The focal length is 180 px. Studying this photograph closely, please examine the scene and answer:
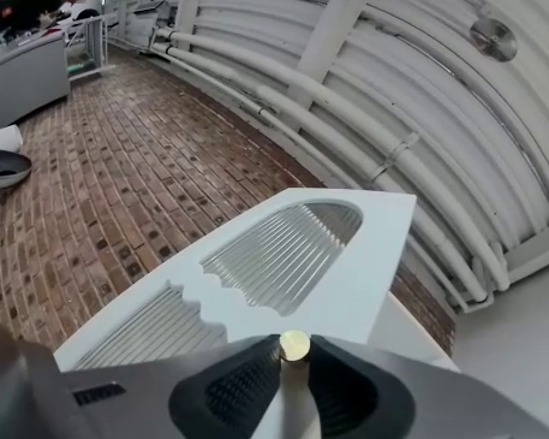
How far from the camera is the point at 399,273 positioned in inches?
34.58

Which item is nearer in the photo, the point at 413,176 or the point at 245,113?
the point at 413,176

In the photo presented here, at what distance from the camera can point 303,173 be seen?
1.12 meters

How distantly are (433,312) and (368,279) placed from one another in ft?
3.97

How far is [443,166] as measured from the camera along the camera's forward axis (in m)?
0.86

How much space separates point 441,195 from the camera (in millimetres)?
643

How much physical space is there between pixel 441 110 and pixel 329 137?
0.72 m

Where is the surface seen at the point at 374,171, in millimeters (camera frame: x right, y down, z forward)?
(495, -256, 837)

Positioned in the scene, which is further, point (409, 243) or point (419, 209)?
point (409, 243)

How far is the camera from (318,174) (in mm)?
1161

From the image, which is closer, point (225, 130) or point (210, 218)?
point (210, 218)

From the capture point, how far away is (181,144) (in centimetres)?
95.8

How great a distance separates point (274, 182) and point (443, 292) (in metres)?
1.42

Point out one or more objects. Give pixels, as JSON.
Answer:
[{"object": "white cabinet door", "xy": [321, 255]}, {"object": "small brass knob", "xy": [293, 346]}]

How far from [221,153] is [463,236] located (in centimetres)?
133.8

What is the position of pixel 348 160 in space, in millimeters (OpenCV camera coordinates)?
(389, -323, 913)

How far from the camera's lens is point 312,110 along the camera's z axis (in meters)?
1.31

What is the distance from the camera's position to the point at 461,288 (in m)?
0.72
